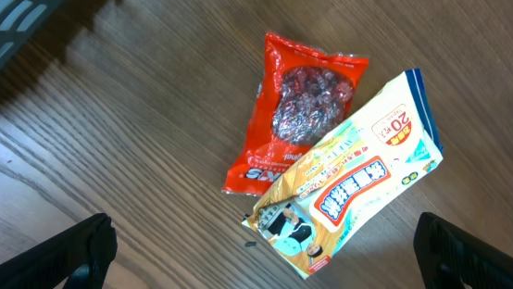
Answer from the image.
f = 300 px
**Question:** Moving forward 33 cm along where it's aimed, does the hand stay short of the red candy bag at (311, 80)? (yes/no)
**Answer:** No

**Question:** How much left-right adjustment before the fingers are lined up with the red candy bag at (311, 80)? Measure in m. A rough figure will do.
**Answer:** 0.04 m to the right

